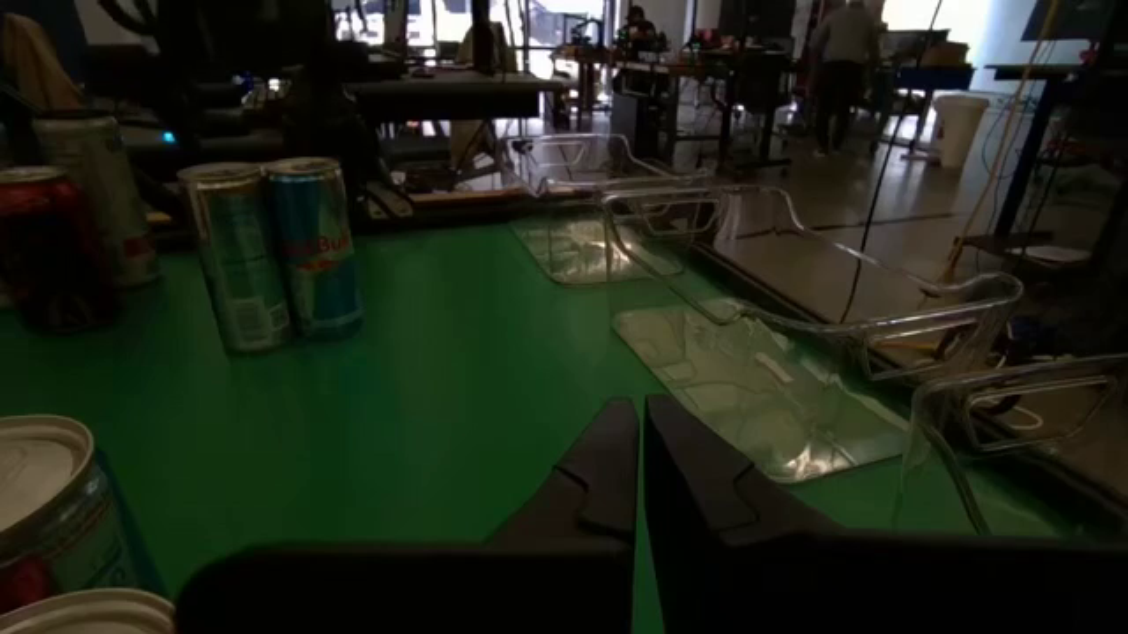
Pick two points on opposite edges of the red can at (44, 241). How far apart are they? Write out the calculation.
Actual size ≈ 12.8 cm
Edges: (21, 168), (73, 332)
Size in the image = √((73 - 21)² + (332 - 168)²) = 172 px
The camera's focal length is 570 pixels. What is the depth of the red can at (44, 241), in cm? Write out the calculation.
Depth = focal length · actual size / size in the image = 570 · 12.8 / 172 = 42.4 cm
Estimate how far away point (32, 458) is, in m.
0.147
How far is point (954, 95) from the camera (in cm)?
405.7
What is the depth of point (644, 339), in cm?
46.5
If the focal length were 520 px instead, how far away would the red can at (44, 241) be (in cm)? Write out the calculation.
Depth = focal length · actual size / size in the image = 520 · 12.8 / 172 = 38.7 cm
